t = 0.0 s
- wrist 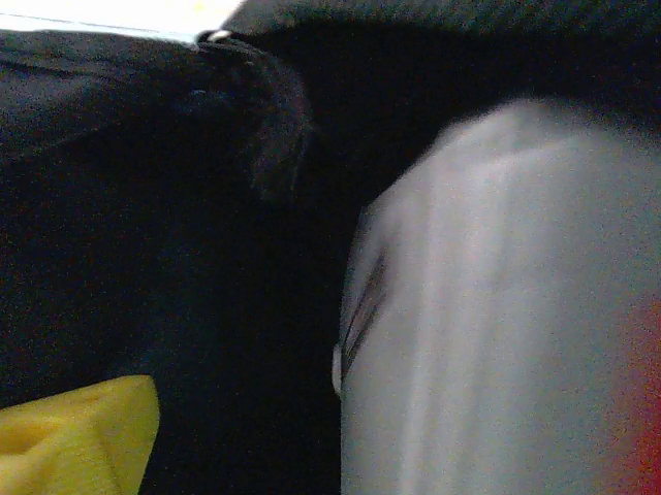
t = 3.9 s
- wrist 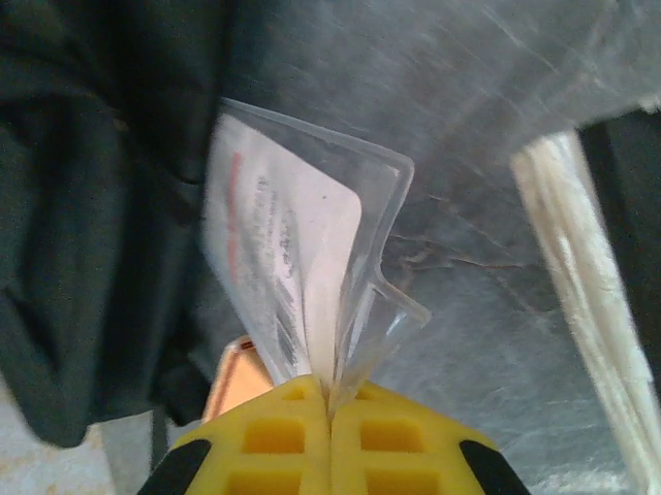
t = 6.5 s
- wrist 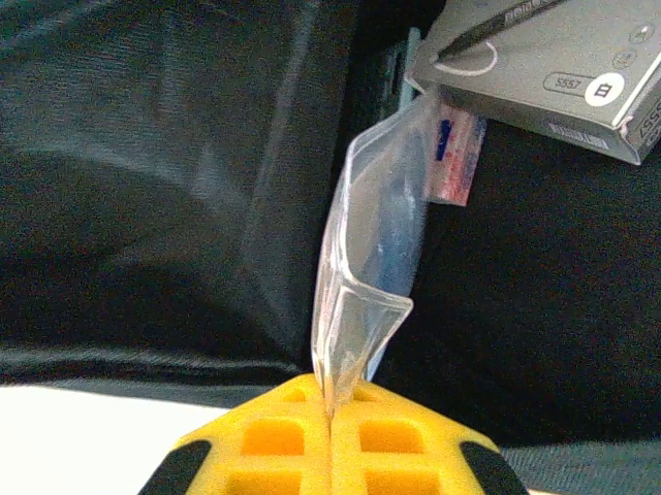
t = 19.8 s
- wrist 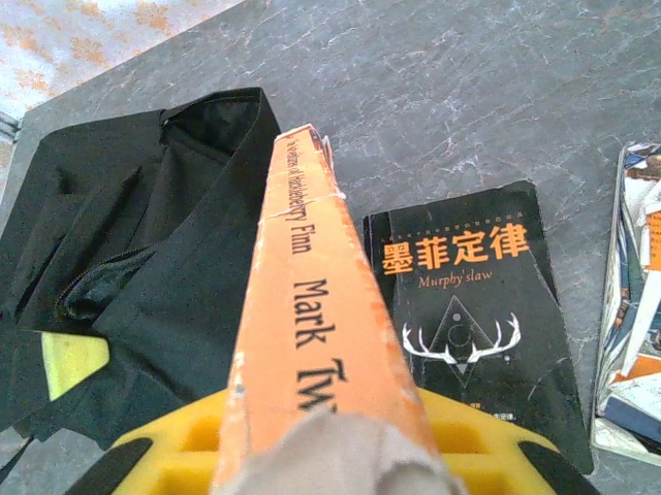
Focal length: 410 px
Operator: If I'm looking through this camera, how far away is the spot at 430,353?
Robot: 314 mm
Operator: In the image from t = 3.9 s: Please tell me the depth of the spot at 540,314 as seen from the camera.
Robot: 133 mm
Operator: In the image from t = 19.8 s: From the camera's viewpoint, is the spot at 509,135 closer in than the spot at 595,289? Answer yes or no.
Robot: no
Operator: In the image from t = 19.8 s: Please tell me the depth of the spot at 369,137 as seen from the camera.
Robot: 422 mm
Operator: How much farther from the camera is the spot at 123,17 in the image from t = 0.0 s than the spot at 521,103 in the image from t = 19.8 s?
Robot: 106 mm
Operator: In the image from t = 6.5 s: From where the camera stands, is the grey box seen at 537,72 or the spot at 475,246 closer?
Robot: the grey box seen at 537,72
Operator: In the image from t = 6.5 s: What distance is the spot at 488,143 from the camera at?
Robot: 252 mm
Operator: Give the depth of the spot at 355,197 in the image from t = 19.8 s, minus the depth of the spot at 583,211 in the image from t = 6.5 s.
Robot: 202 mm
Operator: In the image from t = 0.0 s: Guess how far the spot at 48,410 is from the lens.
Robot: 73 mm
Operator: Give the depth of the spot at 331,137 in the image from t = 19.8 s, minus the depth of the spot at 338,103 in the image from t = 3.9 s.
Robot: 263 mm
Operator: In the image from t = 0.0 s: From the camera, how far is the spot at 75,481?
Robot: 66 mm
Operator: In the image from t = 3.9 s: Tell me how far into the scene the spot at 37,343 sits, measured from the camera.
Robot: 226 mm
